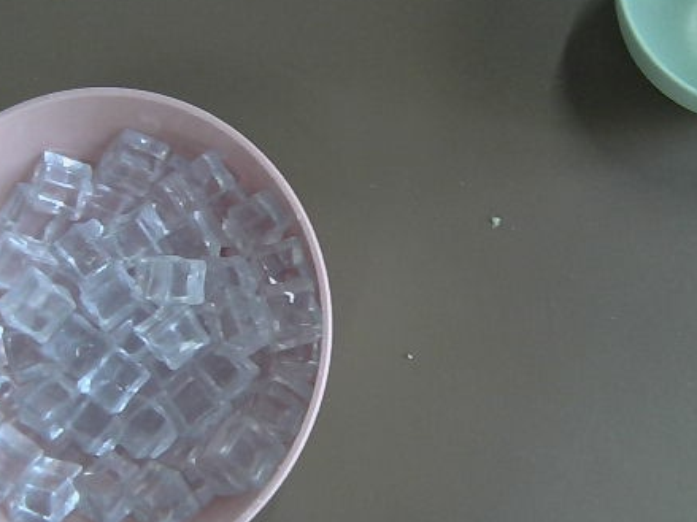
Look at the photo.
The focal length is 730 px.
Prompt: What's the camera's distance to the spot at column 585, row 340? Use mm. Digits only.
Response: 359

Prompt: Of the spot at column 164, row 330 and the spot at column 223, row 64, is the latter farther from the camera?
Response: Yes.

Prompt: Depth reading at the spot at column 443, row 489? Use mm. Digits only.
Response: 359

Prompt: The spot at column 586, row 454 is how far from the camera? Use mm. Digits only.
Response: 351

